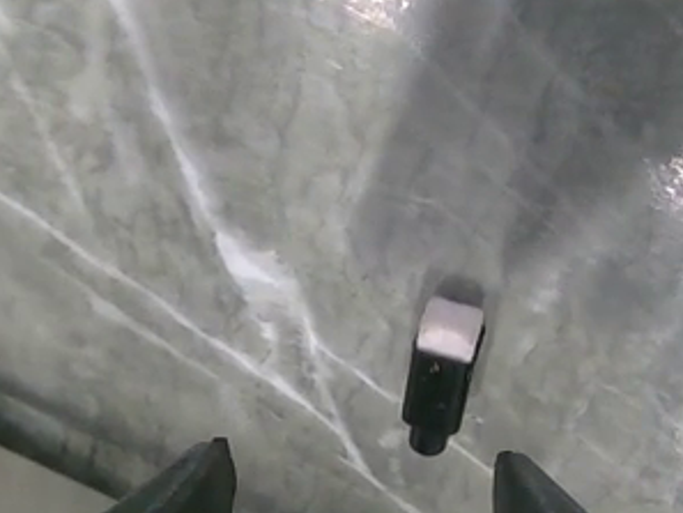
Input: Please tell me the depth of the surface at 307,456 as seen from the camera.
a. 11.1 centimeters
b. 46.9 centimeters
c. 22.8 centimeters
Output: c. 22.8 centimeters
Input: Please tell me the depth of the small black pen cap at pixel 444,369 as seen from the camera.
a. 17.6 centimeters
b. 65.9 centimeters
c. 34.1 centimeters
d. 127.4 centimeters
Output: a. 17.6 centimeters
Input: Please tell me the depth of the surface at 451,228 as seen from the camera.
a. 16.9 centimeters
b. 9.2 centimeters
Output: a. 16.9 centimeters
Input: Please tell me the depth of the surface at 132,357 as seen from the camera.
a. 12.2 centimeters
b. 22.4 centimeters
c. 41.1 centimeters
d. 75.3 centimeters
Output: b. 22.4 centimeters
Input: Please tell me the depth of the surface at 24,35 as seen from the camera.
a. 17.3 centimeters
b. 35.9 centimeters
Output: a. 17.3 centimeters
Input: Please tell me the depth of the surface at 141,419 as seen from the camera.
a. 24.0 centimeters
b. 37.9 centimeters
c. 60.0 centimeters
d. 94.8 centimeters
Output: a. 24.0 centimeters
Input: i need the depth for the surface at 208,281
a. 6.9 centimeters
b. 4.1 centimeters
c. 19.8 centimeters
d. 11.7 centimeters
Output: c. 19.8 centimeters
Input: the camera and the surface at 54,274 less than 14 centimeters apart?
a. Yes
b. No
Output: b. No
